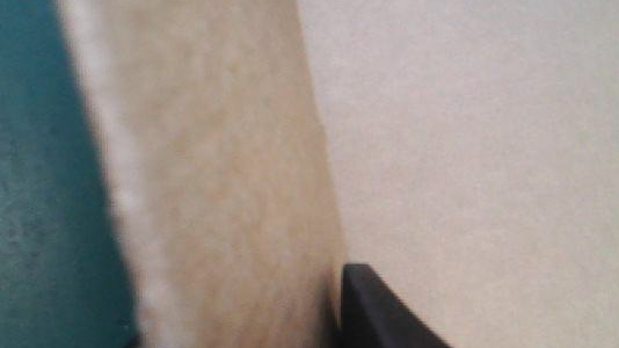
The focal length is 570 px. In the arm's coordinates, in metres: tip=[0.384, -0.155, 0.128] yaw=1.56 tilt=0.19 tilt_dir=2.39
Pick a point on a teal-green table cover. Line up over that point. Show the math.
Teal-green table cover: at (0, 140)
Going straight down, the gripper lands at: (258, 234)
Gap right in the picture ~ -0.067 m
Gap up in the picture ~ 0.030 m
Picture right, in the arm's axes = (cos(yaw), sin(yaw)) = (cos(1.56), sin(1.56)) = (0.011, 1.000)
Picture up, in the arm's axes = (-sin(yaw), cos(yaw)) = (-1.000, 0.011)
Move = gap right * picture right + gap up * picture up = -0.067 * (0.011, 1.000) + 0.030 * (-1.000, 0.011) = (-0.031, -0.067) m
New position = tip + move = (0.384, -0.155) + (-0.031, -0.067) = (0.353, -0.222) m
Length of the move = sqrt((-0.031)**2 + (-0.067)**2) = 0.074 m
Lined up before moving (within 0.02 m)? 0.074 >= 0.02, so no
